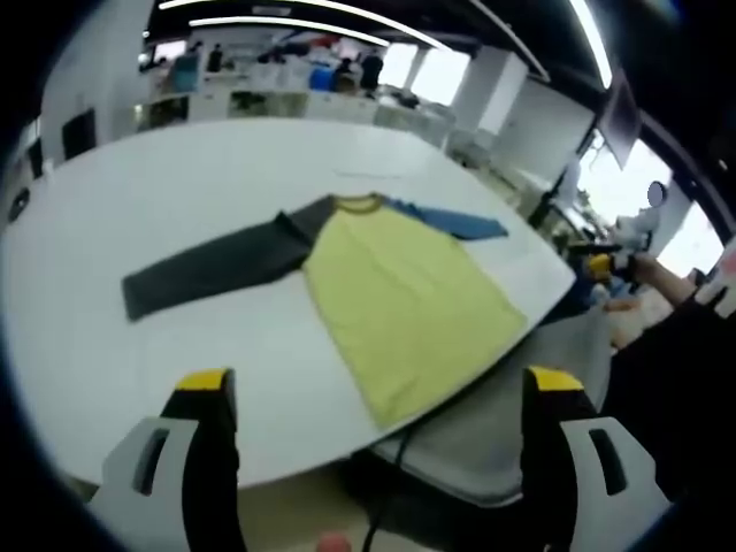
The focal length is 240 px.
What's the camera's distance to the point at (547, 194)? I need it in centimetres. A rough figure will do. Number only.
93
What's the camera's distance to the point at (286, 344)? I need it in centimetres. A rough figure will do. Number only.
28
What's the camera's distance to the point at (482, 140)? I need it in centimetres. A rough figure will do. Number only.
345
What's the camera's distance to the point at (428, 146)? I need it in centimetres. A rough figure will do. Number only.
120
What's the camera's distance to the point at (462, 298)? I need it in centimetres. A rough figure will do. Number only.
43
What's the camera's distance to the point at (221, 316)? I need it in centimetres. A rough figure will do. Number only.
27
